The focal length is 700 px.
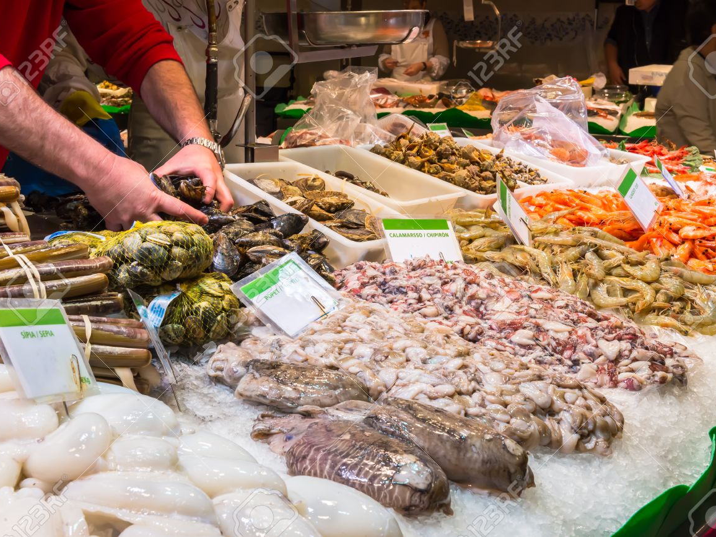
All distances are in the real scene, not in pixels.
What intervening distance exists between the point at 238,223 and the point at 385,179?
4.85ft

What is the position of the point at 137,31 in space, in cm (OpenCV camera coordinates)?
(-97, -104, 310)

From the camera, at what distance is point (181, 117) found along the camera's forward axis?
3007mm

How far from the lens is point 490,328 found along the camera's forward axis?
1971 millimetres

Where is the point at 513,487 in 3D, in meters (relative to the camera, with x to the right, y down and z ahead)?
(0.30, 0.42, 1.34)

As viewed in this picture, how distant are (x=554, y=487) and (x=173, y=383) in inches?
34.5

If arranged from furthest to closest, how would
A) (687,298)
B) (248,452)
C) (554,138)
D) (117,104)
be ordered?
(117,104) > (554,138) > (687,298) > (248,452)

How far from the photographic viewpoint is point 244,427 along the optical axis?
1.51 m

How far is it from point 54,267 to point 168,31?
8.32ft

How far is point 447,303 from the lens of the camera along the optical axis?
2088 mm

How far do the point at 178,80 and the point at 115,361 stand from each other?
1.98m

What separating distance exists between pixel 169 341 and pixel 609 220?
210 centimetres

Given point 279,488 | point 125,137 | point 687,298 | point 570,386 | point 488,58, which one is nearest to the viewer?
point 279,488

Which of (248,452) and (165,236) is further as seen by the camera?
(165,236)

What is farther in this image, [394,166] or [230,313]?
[394,166]

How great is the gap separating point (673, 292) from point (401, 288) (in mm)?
954

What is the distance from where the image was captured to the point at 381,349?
5.66 feet

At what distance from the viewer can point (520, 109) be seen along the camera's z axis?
15.4 feet

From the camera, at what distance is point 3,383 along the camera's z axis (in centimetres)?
125

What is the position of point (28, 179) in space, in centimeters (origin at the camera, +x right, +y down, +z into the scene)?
(-143, -38, 307)

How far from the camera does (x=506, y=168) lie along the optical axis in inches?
147

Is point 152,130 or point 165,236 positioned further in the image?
point 152,130

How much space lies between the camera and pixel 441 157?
3.79 m
